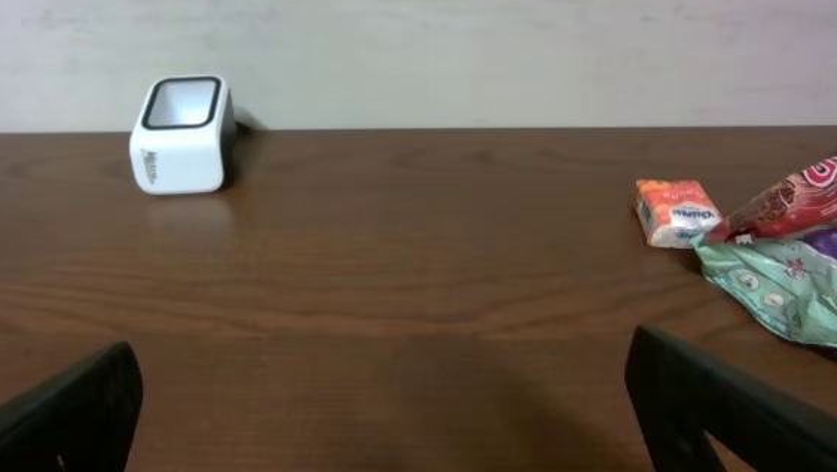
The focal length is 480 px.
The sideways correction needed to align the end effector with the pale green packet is 27.2 centimeters to the right.
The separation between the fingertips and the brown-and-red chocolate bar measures 36.2 centimeters.
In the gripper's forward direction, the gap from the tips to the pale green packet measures 19.4 centimeters.
